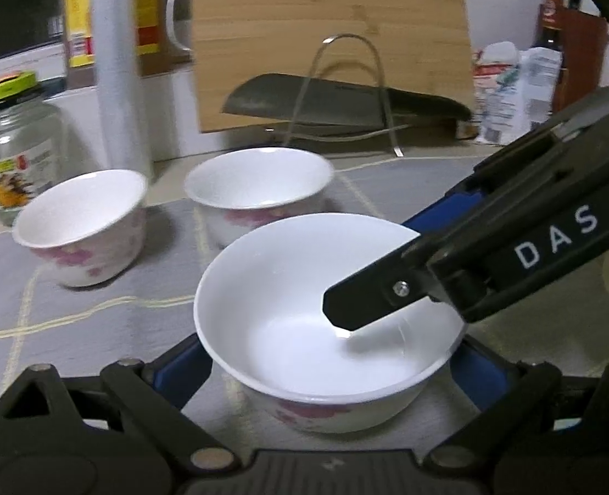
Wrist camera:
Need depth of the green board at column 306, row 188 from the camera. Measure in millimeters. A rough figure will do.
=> Not visible.
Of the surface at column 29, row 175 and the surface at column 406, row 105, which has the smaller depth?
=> surface at column 29, row 175
